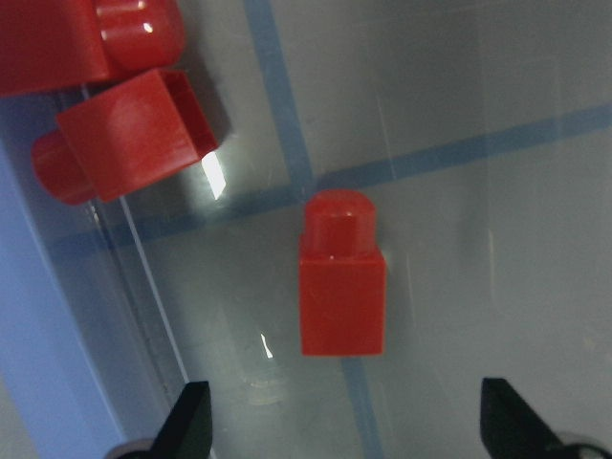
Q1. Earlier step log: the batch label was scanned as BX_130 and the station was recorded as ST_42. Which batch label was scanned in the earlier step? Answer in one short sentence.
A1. The batch label scanned was BX_130.

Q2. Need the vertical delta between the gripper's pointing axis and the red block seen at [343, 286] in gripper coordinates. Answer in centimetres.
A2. 3.8 up

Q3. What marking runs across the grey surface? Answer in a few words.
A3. Crossing blue lines

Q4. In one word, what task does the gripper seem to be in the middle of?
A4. Picking

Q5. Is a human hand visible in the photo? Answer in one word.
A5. No

